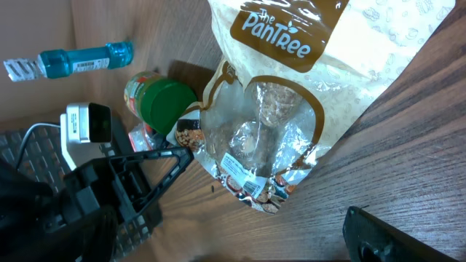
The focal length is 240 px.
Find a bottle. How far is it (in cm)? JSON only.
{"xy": [59, 62], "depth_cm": 35.6}
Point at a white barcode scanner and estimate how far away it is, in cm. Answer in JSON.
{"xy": [86, 119], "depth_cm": 23.4}
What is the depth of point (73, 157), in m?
0.239
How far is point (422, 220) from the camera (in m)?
0.148
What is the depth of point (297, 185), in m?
0.219
